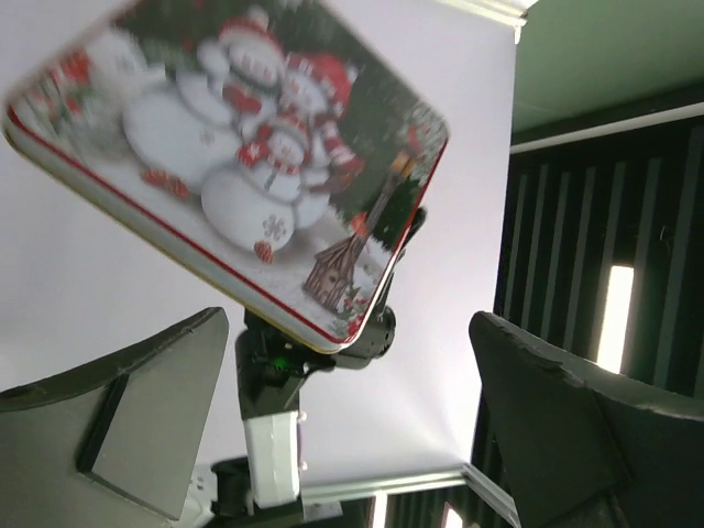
How far does pixel x=244, y=275 lie from the point of view of this shot? Reply in plain English. -> Looking through the camera, pixel x=244, y=275 is about 0.18 m away.
What is the Euclidean distance between pixel x=116, y=134 and pixel x=664, y=135? Reply in plain English. -> In the real scene, pixel x=116, y=134 and pixel x=664, y=135 are separated by 2.13 m, point to point.
What's the extra depth of pixel x=574, y=333 beyond pixel x=664, y=135? Reply in plain English. -> How much farther pixel x=574, y=333 is than pixel x=664, y=135 from the camera: 0.36 m.
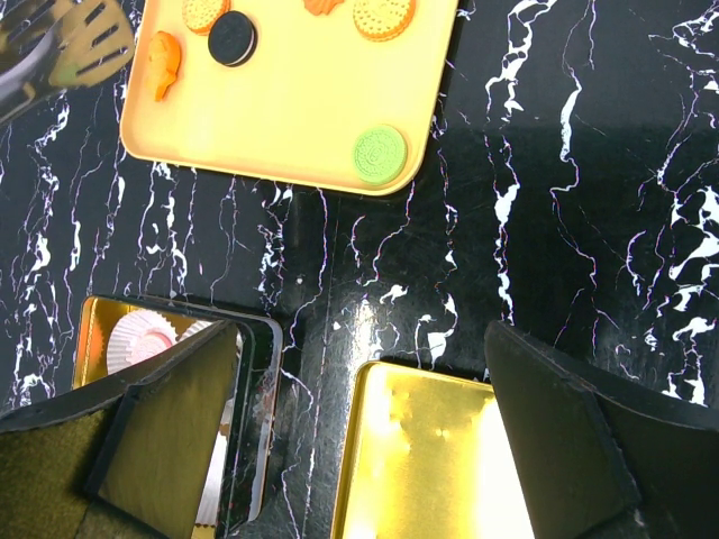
How far does pixel x=663, y=227 lie from the point of view of this shot? Reply in plain English. -> Looking through the camera, pixel x=663, y=227 is about 0.27 m away.
What is the Euclidean distance between pixel x=663, y=227 and pixel x=372, y=139? Reply in plain English. -> In the real scene, pixel x=663, y=227 and pixel x=372, y=139 are separated by 0.20 m, point to point.
What's the extra depth of pixel x=289, y=375 beyond pixel x=591, y=284? Reply in plain English. -> How much farther pixel x=289, y=375 is than pixel x=591, y=284 from the camera: 0.08 m.
